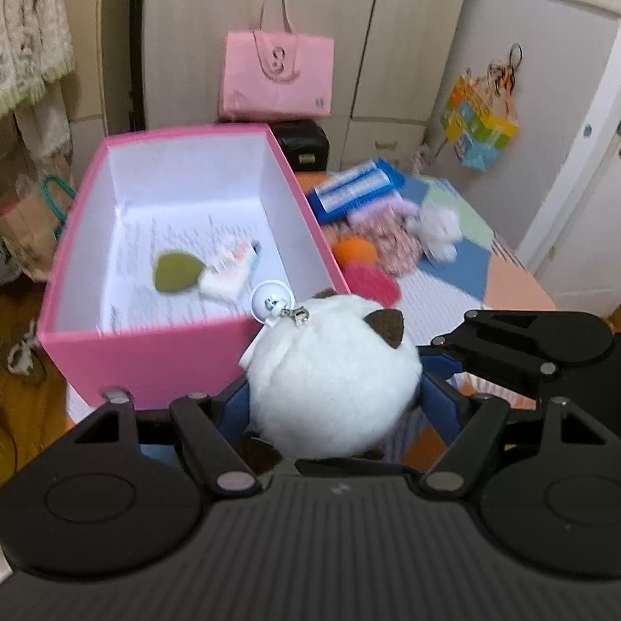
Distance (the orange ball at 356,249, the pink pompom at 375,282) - 2.1 inches
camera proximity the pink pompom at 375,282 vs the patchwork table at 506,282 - The pink pompom
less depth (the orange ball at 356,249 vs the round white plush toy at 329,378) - The round white plush toy
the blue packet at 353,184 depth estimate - 17.9 inches
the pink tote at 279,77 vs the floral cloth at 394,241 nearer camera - The floral cloth
